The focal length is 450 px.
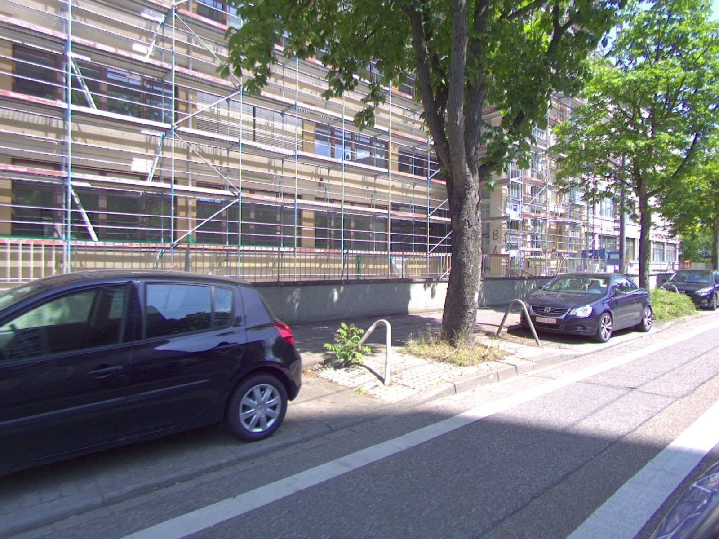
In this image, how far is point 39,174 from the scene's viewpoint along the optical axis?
12854mm

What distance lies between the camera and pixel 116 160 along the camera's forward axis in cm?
1549

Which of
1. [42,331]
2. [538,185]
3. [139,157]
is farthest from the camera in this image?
[538,185]

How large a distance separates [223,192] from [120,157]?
3.67 metres

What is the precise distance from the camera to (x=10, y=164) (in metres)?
13.6

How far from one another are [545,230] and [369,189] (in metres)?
13.8

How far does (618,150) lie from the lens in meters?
13.0

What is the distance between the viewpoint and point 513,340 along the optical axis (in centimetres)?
881

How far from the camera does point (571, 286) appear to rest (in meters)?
11.4

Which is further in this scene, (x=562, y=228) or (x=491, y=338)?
(x=562, y=228)

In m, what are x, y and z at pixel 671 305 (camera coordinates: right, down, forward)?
(9.41, 1.05, 13.72)

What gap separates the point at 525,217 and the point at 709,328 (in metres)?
17.7

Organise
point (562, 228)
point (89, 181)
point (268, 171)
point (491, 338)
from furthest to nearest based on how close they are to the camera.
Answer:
point (562, 228)
point (268, 171)
point (89, 181)
point (491, 338)

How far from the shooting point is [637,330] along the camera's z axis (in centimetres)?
1098

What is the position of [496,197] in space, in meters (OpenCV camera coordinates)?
(8.11, -4.11, 26.59)

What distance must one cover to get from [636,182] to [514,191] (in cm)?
1171

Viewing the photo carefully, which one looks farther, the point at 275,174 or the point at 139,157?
the point at 275,174

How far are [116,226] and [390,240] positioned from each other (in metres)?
13.5

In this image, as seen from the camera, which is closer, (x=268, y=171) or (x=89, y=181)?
(x=89, y=181)

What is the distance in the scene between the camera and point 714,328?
1111 centimetres

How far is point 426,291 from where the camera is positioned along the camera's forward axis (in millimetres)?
12907

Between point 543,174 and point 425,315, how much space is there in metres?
22.1

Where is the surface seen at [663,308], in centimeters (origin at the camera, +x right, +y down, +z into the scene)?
(862, 106, 1291)
